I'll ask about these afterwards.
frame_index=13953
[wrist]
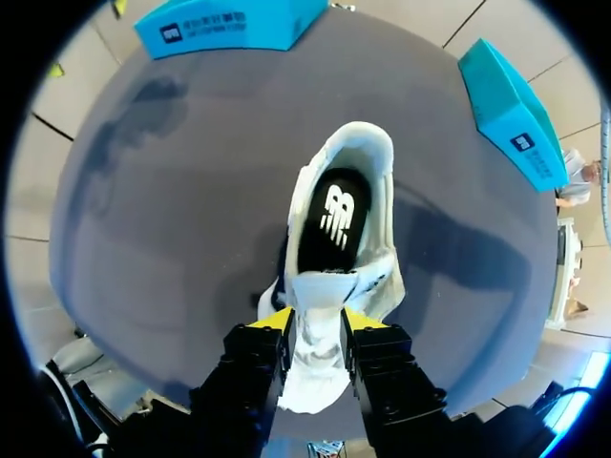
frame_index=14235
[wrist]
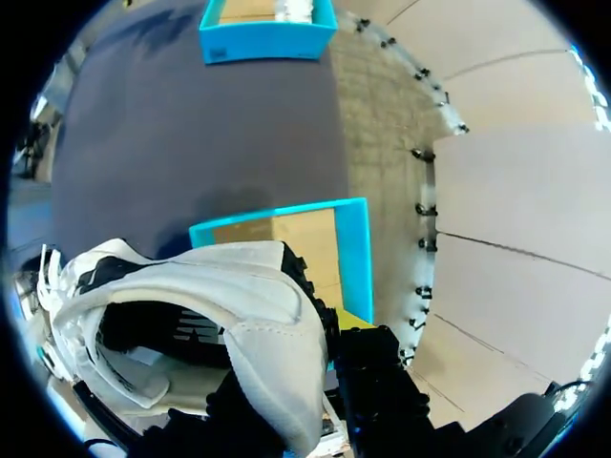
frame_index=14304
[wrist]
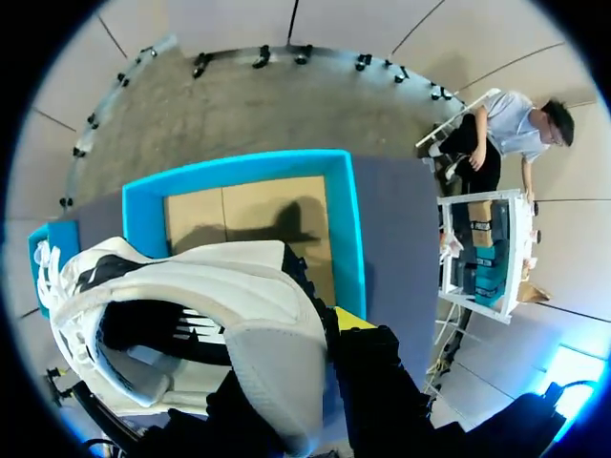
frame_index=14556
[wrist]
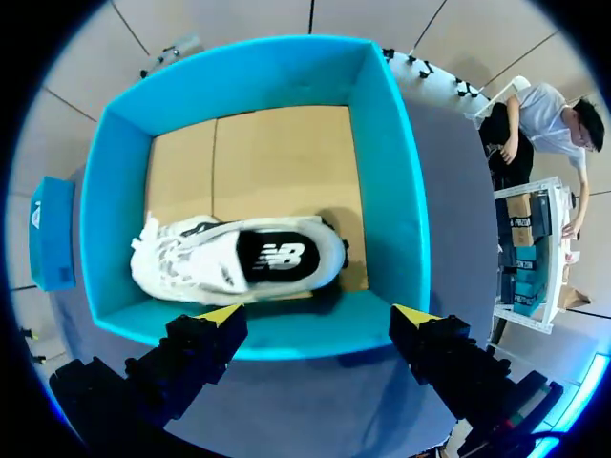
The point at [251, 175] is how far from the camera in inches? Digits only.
10.2
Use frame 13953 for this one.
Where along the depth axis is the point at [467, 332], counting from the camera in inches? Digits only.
9.8
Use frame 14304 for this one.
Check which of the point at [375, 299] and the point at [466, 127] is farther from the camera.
point at [466, 127]
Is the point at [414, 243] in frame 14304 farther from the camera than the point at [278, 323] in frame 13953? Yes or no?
yes
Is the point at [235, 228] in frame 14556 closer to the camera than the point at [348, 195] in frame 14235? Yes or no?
yes
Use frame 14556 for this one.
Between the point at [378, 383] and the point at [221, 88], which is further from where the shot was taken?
point at [378, 383]
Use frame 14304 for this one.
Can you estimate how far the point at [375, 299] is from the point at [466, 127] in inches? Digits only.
45.4
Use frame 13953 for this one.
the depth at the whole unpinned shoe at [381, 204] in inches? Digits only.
5.8
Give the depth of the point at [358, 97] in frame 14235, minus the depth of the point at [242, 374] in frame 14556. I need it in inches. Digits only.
39.2
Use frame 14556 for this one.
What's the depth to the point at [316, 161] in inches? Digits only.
10.5
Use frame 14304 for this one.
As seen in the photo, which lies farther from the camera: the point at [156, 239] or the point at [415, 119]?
point at [415, 119]
